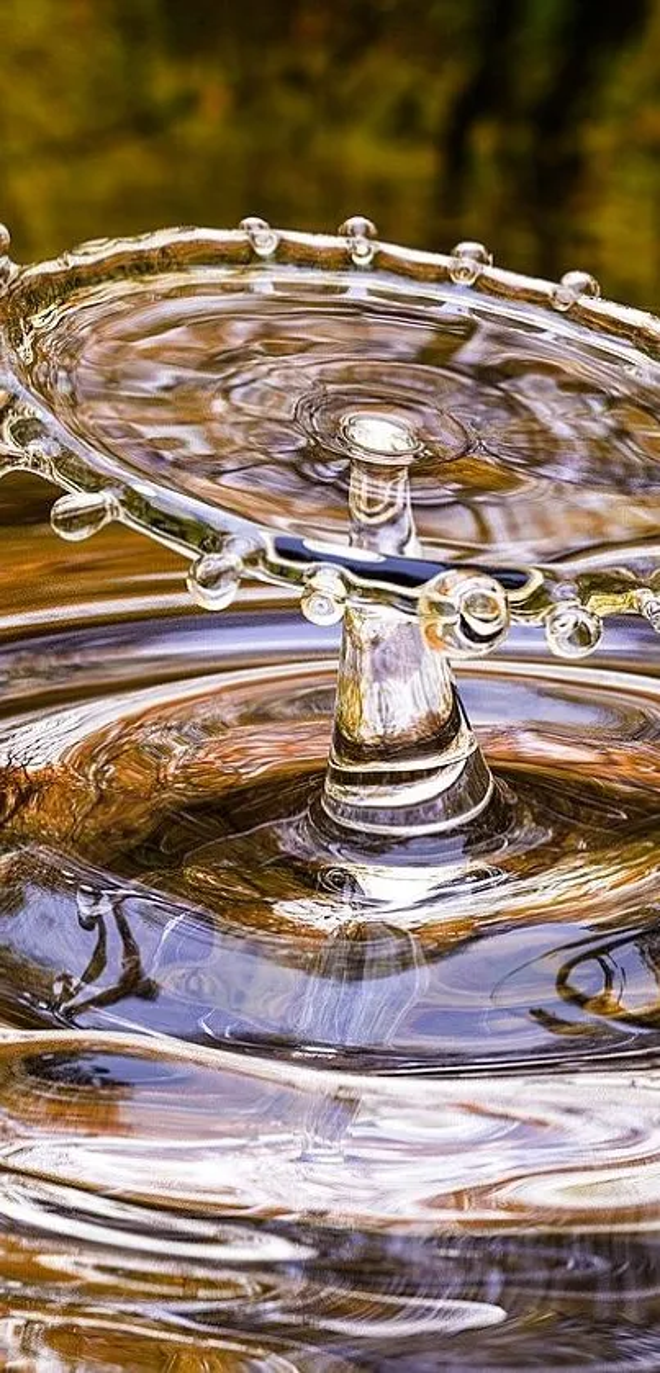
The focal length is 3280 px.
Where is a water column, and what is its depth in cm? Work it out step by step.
Location: (402, 670)
Opposite edges: (385, 414), (411, 833)
Span in pixels = sqrt((411 - 385)**2 + (833 - 414)**2) = 420 px
Real span ~ 2.1 cm
Distance from the camera = focal length * real span / span in pixels = 3280 * 2.1 / 420 = 16.4 cm
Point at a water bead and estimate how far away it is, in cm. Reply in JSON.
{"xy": [464, 614], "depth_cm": 14.2}
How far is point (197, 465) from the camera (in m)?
0.158
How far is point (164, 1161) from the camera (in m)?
0.139
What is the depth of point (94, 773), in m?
0.181
